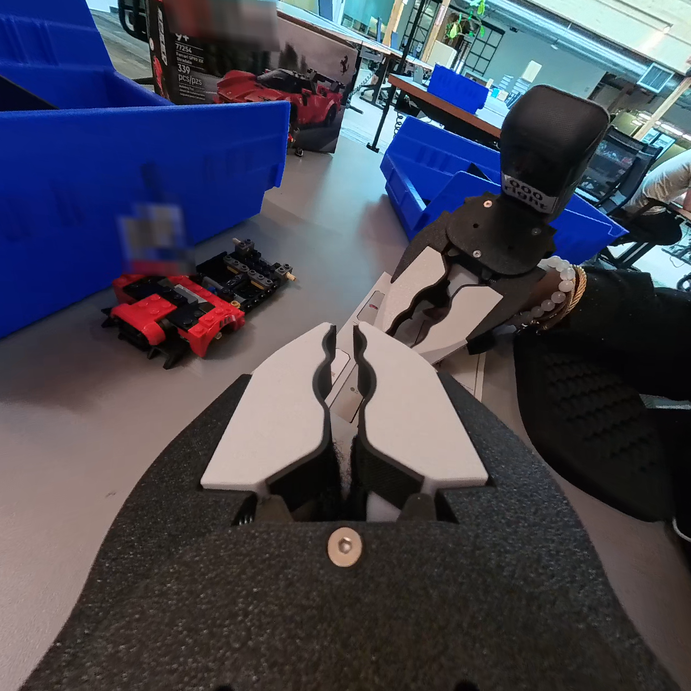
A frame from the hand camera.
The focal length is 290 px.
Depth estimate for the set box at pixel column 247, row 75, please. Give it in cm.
39.1 centimetres
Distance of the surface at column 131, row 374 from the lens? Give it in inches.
6.4 inches
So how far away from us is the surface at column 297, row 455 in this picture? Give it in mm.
69 millimetres
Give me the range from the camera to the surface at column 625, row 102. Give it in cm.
485.7 centimetres
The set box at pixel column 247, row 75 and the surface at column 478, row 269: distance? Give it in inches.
16.6 inches
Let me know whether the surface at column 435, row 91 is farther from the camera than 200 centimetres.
No
